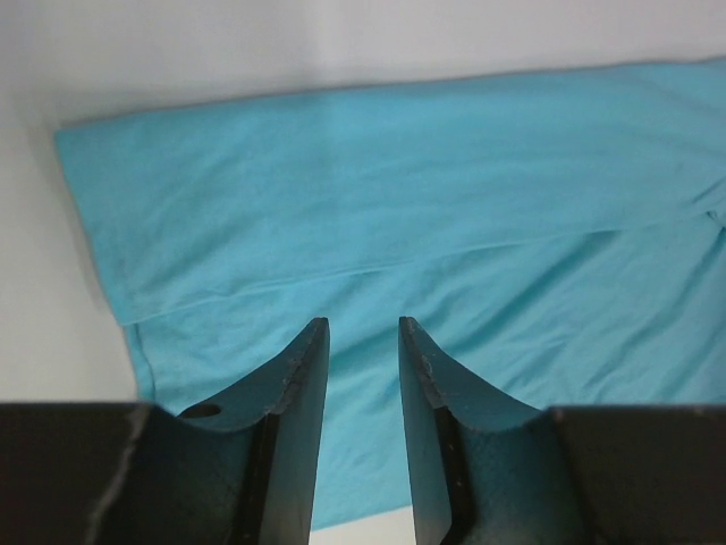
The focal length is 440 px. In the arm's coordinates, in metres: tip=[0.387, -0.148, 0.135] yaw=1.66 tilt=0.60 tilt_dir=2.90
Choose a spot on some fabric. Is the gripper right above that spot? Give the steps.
Fabric: at (535, 215)
Spot straight below the gripper: (315, 241)
Gap right in the picture: about 0.142 m
Gap up in the picture: about 0.009 m
Picture right, in the arm's axes = (cos(yaw), sin(yaw)) = (cos(1.66), sin(1.66)) = (-0.089, 0.996)
Picture up, in the arm's axes = (-sin(yaw), cos(yaw)) = (-0.996, -0.089)
Move = gap right * picture right + gap up * picture up = 0.142 * (-0.089, 0.996) + 0.009 * (-0.996, -0.089) = (-0.022, 0.141) m
Target = tip + move = (0.387, -0.148) + (-0.022, 0.141) = (0.365, -0.007) m
Length of the move = sqrt((-0.022)^2 + 0.141^2) = 0.143 m
Lined up (within 0.02 m)? 0.143 >= 0.02, so no
